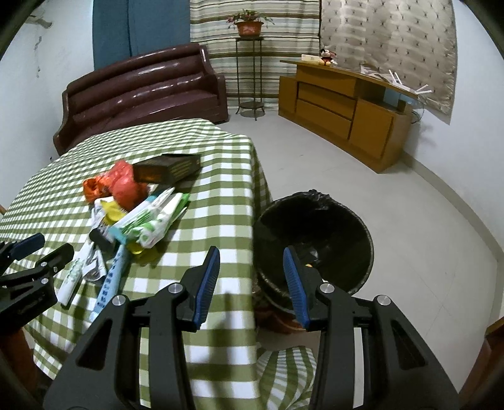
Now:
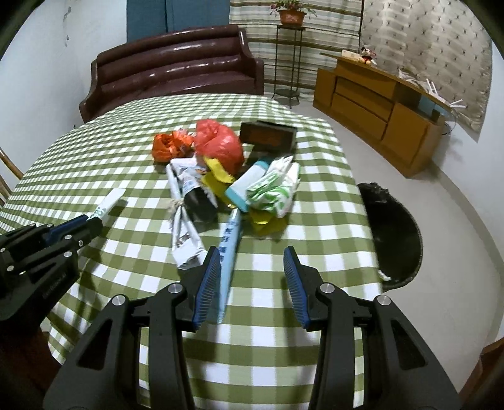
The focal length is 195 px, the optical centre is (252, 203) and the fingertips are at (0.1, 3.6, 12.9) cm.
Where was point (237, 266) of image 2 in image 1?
[123, 287]
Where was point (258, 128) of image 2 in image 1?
[144, 167]
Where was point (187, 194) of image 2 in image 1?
[90, 233]
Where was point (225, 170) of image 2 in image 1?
[122, 209]
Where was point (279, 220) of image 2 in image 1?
[150, 249]
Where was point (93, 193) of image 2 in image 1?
[50, 231]
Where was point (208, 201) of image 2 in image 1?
[104, 238]
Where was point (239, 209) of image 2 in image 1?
[122, 242]
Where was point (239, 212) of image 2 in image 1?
[123, 244]
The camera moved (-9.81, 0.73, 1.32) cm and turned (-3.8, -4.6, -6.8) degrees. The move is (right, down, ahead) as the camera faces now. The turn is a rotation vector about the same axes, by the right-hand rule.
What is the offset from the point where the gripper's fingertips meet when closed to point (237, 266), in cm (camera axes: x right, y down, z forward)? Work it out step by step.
Match in image 1: (123, 287)
Lens distortion: too large to triangulate
Depth ~ 13.1 cm
Right of the camera = (x - centre x) * depth / focal length = (237 - 252) * 13.1 / 195 = -1.0 cm
Down from the camera = (y - centre y) * depth / focal length = (266 - 203) * 13.1 / 195 = 4.2 cm
From the fingertips = (right, down, depth) - fingertips = (-1.0, 4.2, 13.1) - (0.1, 3.6, 12.9) = (-1.1, 0.6, 0.2) cm
Between the fingers? yes
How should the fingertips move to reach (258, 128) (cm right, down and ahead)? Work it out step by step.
Match in image 1: (144, 167)
Lens distortion: too large to triangulate
Depth ~ 17.0 cm
Right of the camera ~ 0.6 cm
Down from the camera ~ -6.9 cm
From the fingertips = (right, down, depth) - fingertips = (0.6, -6.9, 17.0) - (0.1, 3.6, 12.9) = (0.5, -10.5, 4.1) cm
Between the fingers? no
